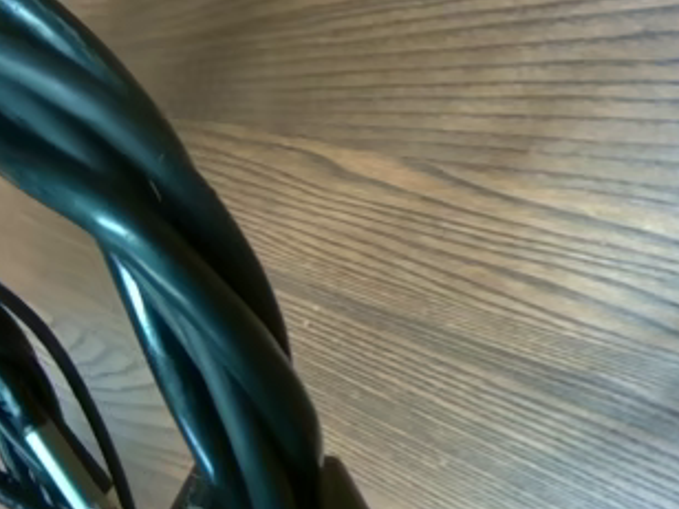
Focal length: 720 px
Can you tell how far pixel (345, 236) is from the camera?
~0.362 m
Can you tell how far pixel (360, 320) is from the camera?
~0.359 m
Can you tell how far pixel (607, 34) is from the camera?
~0.280 m
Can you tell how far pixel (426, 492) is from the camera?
~0.343 m
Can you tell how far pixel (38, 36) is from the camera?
~0.075 m
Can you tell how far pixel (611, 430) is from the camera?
~0.290 m
